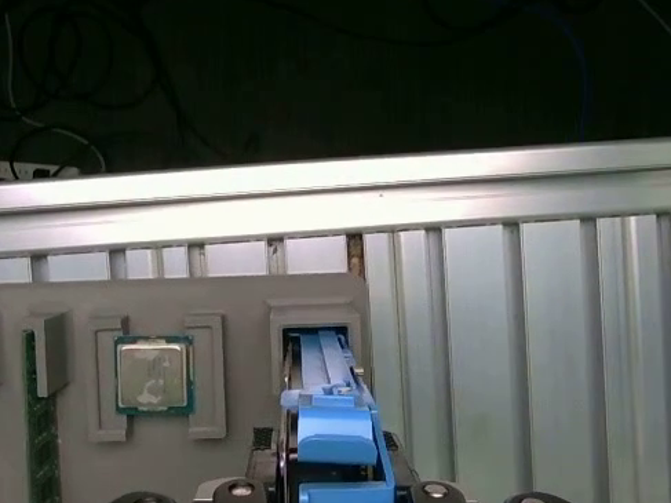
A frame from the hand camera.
Q: does the spot at pixel (568, 75) sit further than 100 in away from the lens
1. No 2. Yes
A: 1
Q: does the spot at pixel (193, 394) sit closer to the lens than the spot at pixel (646, 86) does
1. Yes 2. No
A: 1
Q: The spot at pixel (323, 76) is less than 30 in from camera, true?
1. Yes 2. No
A: 2
Q: distance camera the spot at pixel (474, 6)
1. 24.6 in 2. 43.9 in
A: 2
